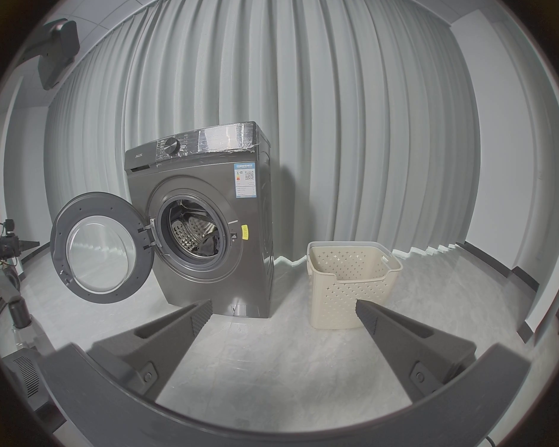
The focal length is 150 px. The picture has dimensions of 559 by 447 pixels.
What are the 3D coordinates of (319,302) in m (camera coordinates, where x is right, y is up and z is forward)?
(0.160, -0.317, 0.564)

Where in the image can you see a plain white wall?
(500, 173)

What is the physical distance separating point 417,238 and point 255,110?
65.81 inches

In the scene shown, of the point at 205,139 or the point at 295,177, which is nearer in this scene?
the point at 205,139

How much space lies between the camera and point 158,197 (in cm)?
51.2

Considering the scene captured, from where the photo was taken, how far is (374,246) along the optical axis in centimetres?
70.5

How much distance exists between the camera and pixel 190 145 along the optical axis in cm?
43.5

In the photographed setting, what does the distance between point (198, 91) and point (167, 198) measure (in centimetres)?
86.8

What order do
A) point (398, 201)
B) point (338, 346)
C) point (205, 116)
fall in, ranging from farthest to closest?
point (398, 201), point (205, 116), point (338, 346)

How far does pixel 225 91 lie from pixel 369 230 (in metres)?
1.45

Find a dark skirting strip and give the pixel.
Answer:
[489, 261]

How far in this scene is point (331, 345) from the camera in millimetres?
540

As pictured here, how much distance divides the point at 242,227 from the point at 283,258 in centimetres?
76.6

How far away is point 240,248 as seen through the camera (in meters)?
0.56

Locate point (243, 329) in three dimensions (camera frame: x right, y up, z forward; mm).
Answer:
(-170, -506, 637)

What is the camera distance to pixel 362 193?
1.03m

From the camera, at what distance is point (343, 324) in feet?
1.95

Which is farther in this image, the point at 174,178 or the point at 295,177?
the point at 295,177

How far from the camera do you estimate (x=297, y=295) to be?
0.86m
